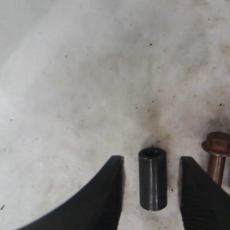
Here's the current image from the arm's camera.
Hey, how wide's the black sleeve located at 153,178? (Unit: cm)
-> 1.7 cm.
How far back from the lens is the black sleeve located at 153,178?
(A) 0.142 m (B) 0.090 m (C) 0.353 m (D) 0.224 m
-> (A) 0.142 m
